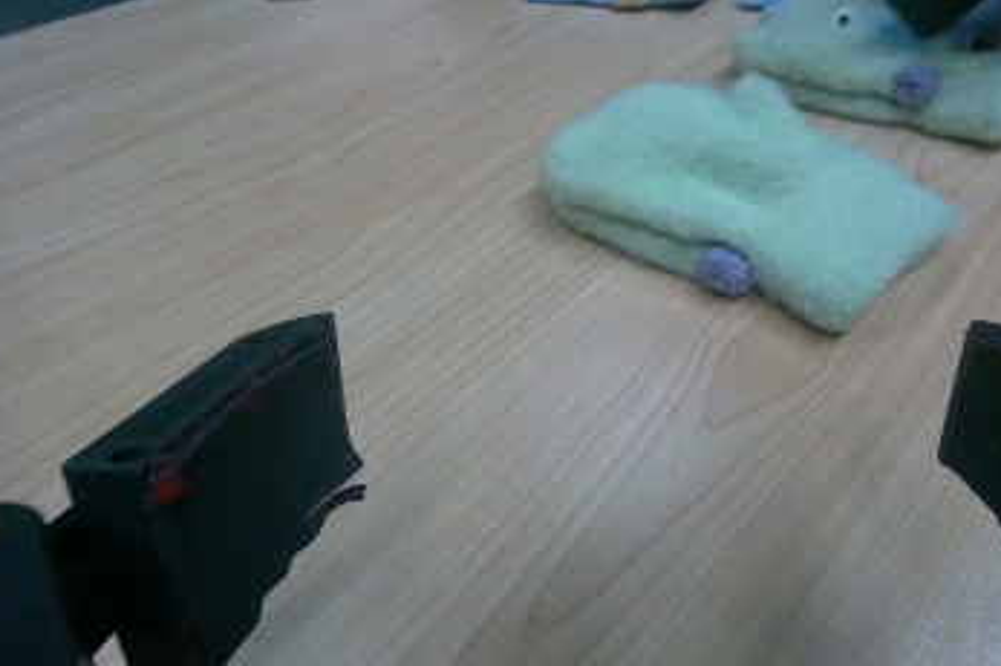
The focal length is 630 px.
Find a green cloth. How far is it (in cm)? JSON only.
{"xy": [693, 168], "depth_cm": 18.3}
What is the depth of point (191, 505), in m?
0.061
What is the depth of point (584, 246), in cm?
19.7
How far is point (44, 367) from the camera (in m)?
0.172
